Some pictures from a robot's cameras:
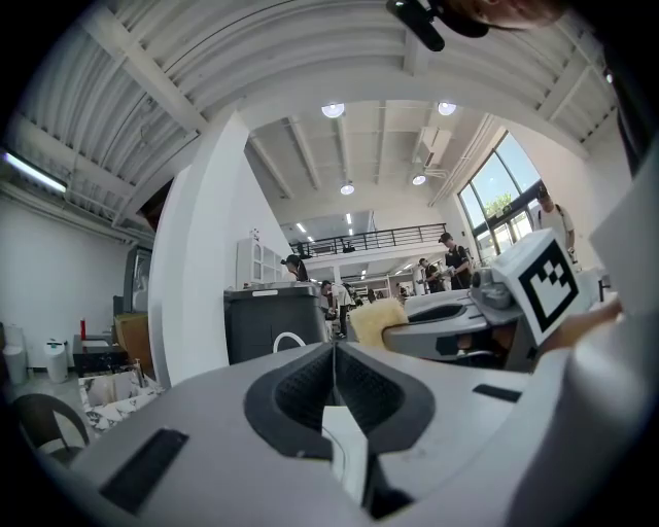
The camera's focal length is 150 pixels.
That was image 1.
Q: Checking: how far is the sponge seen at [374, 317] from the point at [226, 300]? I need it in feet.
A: 3.1
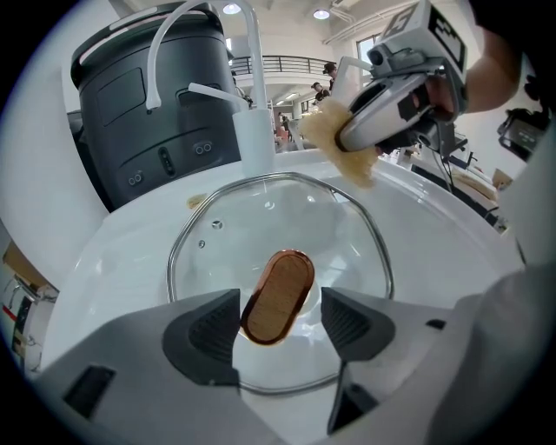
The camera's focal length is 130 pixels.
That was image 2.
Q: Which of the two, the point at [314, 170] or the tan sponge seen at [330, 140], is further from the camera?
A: point at [314, 170]
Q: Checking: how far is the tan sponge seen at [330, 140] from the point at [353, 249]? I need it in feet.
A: 0.7
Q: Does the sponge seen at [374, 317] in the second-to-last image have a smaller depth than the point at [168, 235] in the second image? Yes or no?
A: Yes.
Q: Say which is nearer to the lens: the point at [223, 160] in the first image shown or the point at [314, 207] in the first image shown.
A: point at [223, 160] in the first image shown
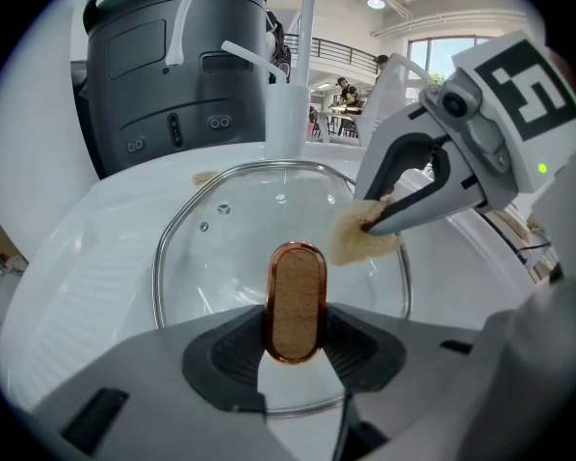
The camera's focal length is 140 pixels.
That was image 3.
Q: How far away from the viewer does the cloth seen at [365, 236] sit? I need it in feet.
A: 0.4
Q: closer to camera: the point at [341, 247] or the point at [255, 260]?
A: point at [341, 247]
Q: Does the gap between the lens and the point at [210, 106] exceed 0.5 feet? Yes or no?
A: Yes.
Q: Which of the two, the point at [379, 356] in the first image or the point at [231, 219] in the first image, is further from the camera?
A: point at [231, 219] in the first image
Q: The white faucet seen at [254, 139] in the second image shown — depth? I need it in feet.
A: 0.5
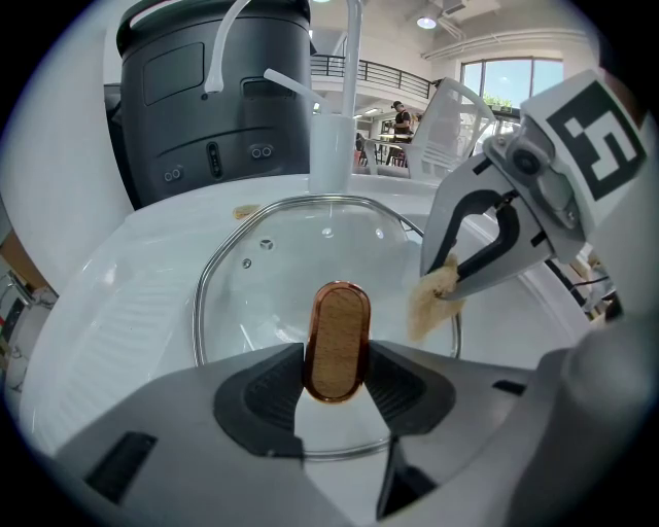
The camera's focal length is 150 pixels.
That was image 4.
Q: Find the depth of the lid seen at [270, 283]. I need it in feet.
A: 0.8
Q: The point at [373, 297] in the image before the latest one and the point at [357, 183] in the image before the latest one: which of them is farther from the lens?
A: point at [373, 297] in the image before the latest one
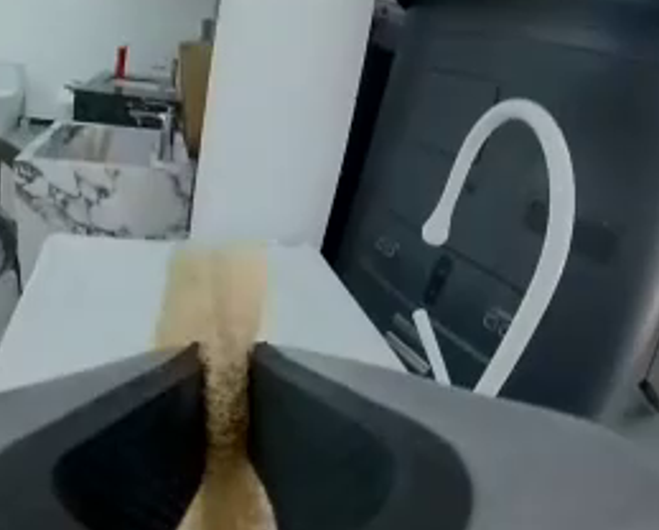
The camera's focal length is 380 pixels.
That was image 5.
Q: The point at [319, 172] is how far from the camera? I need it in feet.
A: 2.4
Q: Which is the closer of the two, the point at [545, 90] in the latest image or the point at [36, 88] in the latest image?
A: point at [545, 90] in the latest image
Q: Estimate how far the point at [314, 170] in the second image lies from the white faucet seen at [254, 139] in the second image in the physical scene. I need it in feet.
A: 0.5
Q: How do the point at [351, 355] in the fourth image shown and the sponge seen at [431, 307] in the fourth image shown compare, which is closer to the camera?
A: point at [351, 355] in the fourth image shown
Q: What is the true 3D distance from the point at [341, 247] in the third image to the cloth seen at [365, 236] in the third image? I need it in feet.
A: 0.1
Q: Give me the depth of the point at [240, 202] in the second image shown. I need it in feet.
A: 0.7
